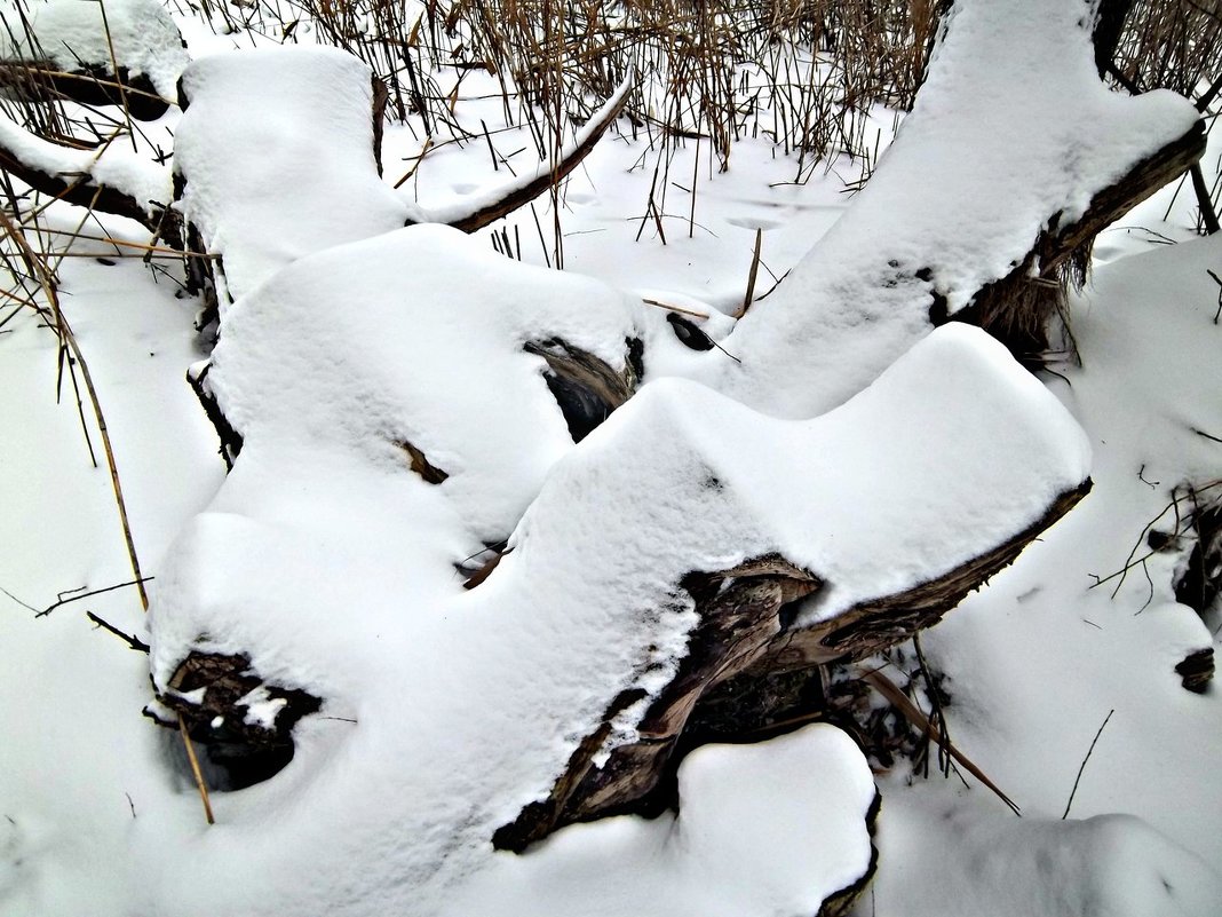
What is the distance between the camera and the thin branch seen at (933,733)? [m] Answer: Estimated at 1.089 m.
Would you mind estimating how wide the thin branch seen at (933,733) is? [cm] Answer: Probably around 1.3 cm.
